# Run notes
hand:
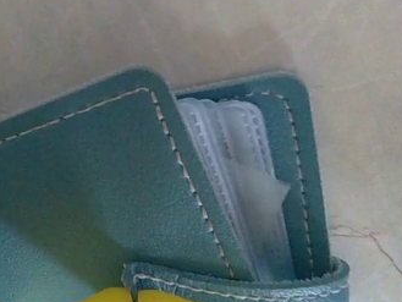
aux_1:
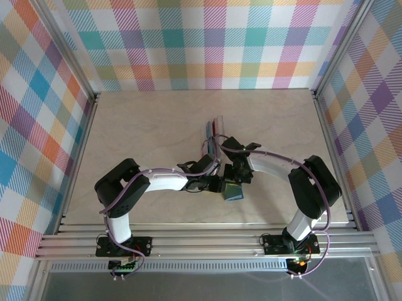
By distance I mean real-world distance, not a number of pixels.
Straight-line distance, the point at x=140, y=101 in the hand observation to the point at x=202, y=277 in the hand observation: 33 millimeters.
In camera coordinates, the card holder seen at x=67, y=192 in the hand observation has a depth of 79 millimeters.
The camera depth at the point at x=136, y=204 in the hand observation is 79 millimeters.
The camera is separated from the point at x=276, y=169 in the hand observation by 84 millimeters.
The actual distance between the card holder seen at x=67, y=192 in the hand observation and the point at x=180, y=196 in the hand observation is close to 19 millimeters.
